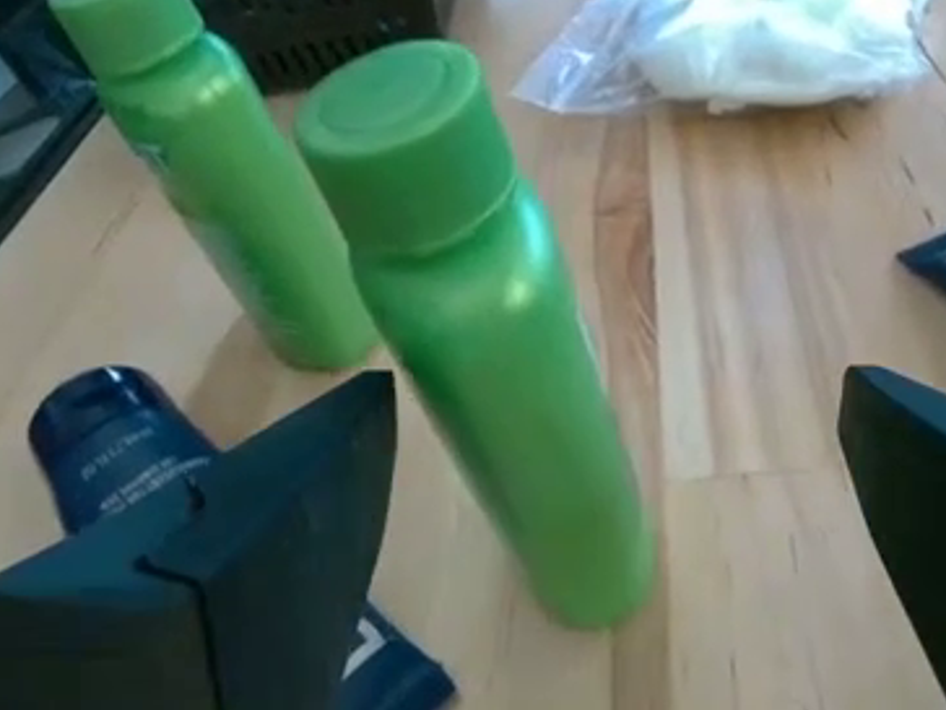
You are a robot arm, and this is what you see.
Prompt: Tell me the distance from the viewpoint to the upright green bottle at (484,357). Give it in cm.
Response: 9.9 cm

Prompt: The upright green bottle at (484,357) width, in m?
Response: 0.024 m

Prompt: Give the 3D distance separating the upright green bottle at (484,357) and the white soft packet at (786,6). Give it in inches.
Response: 6.4 in

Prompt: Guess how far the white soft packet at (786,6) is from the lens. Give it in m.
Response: 0.224 m

